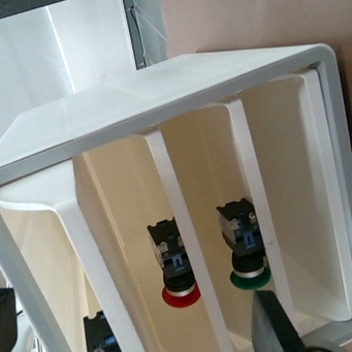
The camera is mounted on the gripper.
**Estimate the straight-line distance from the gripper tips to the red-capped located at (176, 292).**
21.2 cm, roughly.

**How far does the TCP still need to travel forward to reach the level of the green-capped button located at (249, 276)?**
Estimated 19.8 cm.

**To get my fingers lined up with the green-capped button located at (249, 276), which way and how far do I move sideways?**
Looks like 9.3 cm to the right.

